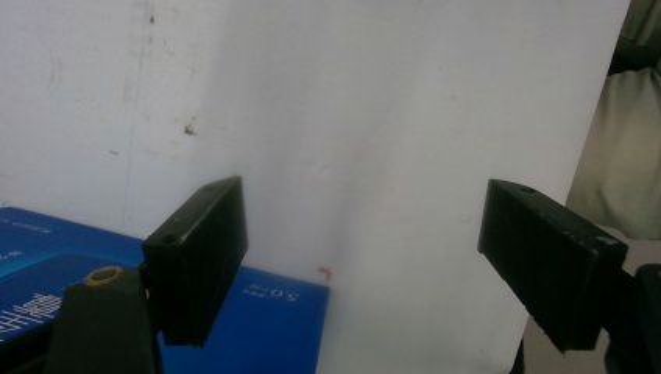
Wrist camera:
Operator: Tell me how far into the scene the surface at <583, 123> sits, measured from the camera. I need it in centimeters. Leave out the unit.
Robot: 21.2
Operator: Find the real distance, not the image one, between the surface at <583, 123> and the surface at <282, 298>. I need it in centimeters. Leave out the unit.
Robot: 21.9
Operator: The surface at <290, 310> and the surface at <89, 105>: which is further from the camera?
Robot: surface at <89, 105>
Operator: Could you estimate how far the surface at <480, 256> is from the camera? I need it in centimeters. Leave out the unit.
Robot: 22.8
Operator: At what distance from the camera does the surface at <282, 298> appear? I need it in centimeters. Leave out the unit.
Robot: 20.7
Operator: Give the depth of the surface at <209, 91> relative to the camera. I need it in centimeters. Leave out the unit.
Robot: 22.4
